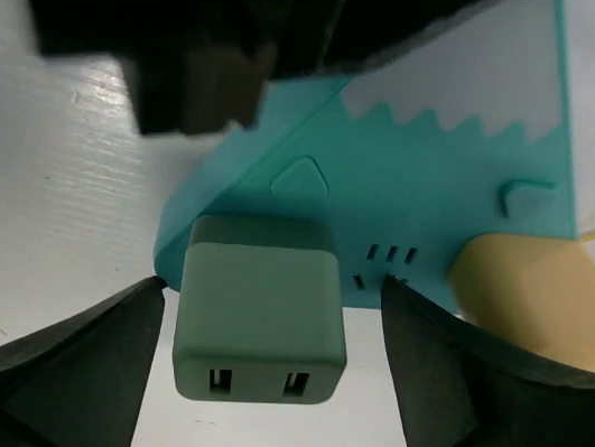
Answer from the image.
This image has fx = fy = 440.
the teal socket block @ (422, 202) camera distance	12.4 cm
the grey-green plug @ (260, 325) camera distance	10.5 cm
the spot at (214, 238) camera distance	11.9 cm
